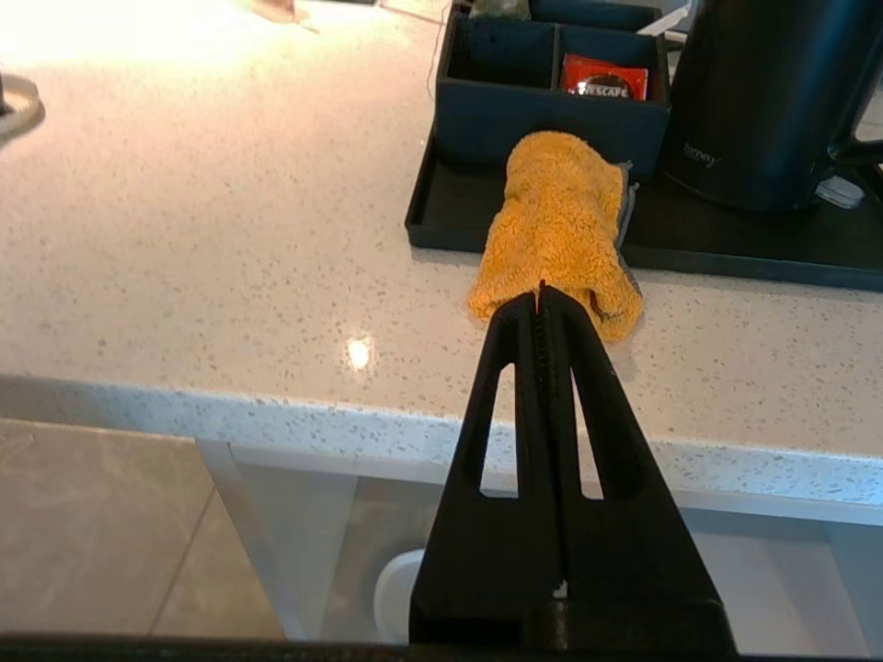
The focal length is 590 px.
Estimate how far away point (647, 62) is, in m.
0.454
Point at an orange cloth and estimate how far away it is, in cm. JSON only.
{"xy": [555, 226], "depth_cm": 30.8}
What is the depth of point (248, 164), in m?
0.409
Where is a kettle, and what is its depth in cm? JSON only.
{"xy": [784, 61], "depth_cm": 36.5}
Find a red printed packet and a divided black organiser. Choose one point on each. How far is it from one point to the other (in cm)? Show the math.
Red printed packet: pixel (591, 76), depth ~ 44.8 cm
Divided black organiser: pixel (869, 246), depth ~ 40.6 cm
Offset across the image ~ 23.0 cm
Depth offset = 44.8 - 40.6 = 4.2 cm
Distance = sqrt(offset across the image**2 + depth offset**2) = sqrt(23.0**2 + 4.2**2) = 23.4 cm
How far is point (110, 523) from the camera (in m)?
1.133
